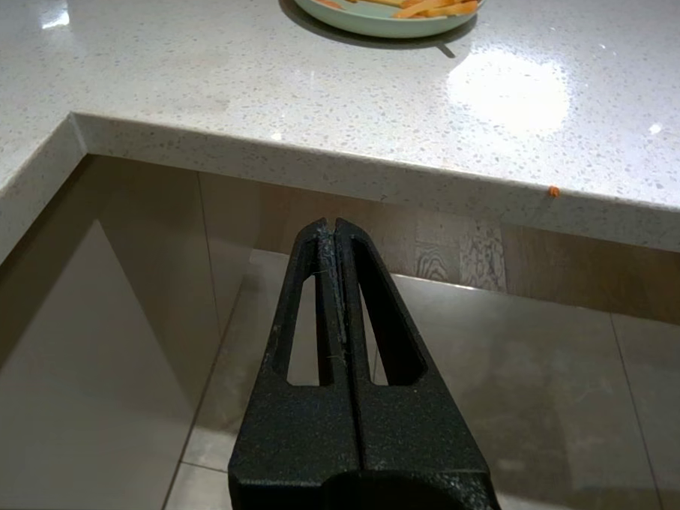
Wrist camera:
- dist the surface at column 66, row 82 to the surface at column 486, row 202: 31.2cm.
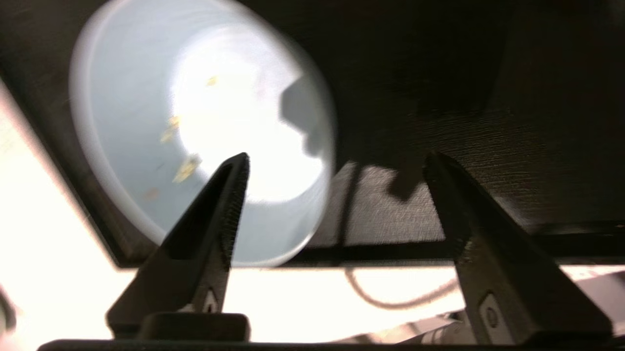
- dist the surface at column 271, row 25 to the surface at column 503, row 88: 11.0cm.
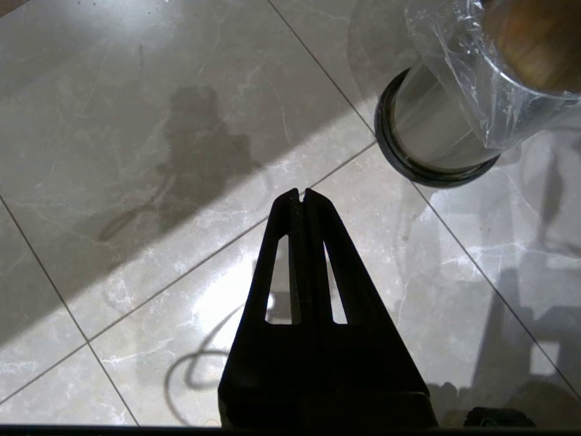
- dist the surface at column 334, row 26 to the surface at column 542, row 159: 44.6cm.
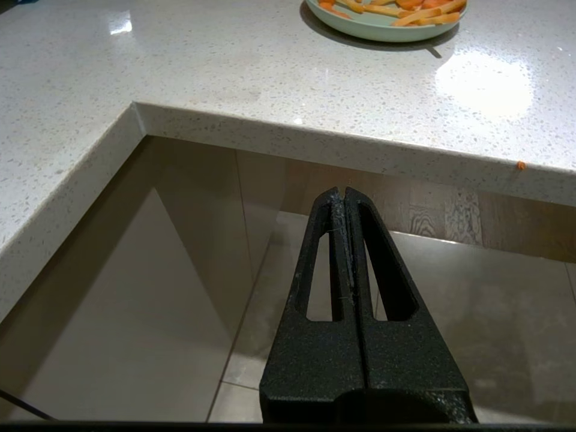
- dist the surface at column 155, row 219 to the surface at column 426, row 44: 36.1cm.
